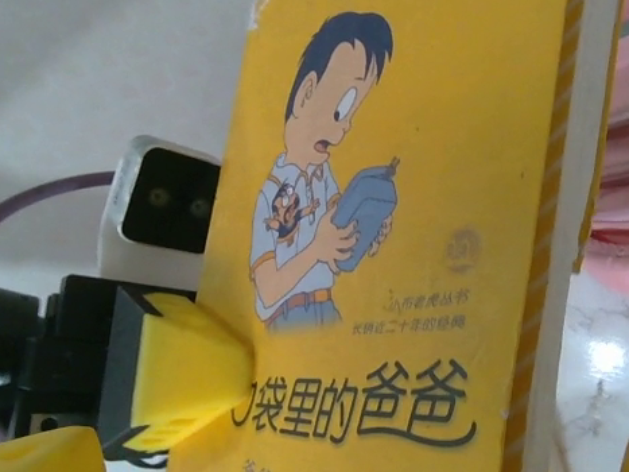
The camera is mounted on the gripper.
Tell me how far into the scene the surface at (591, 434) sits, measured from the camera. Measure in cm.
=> 30.9 centimetres
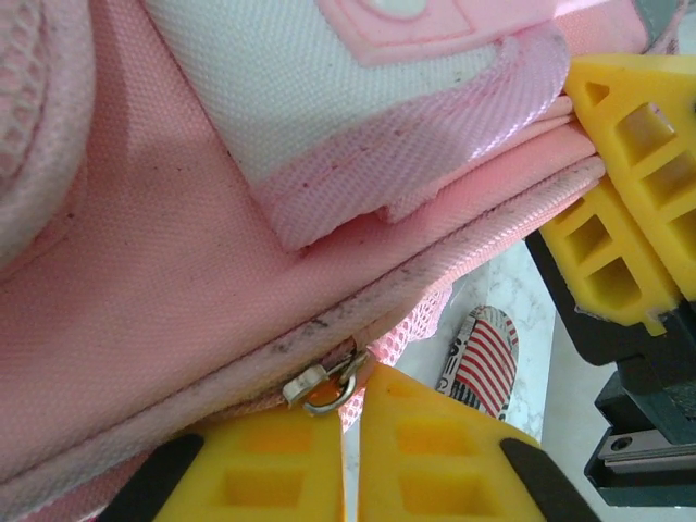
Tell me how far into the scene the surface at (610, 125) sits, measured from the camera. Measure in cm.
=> 8.9 centimetres
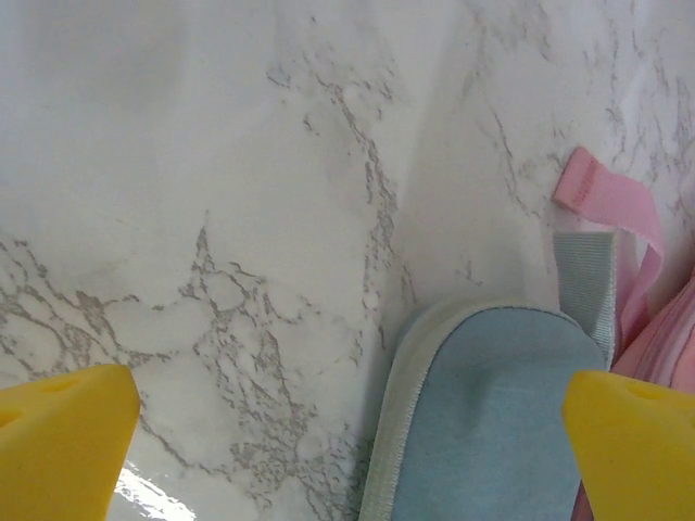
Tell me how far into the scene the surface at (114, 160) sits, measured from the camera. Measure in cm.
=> 10.0 centimetres
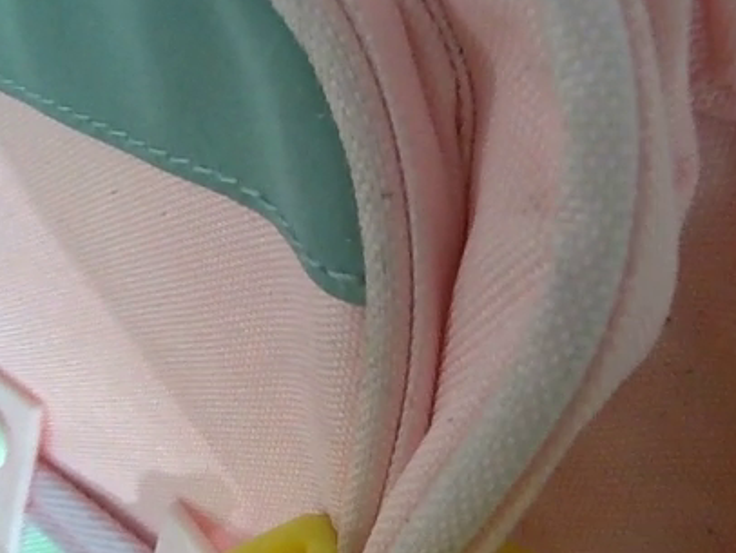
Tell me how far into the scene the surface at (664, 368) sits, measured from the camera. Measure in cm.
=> 8.5 centimetres
